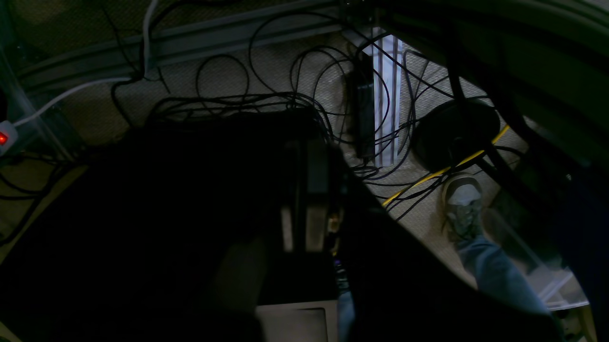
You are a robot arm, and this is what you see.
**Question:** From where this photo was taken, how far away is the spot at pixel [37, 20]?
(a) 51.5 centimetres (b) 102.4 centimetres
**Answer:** a

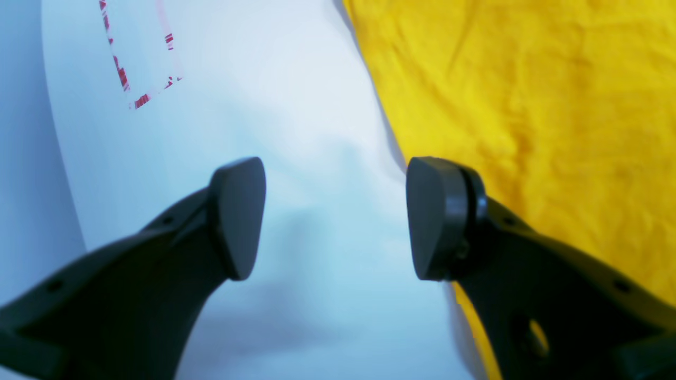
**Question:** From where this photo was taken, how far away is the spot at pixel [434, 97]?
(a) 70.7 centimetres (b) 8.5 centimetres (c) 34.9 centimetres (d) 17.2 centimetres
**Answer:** d

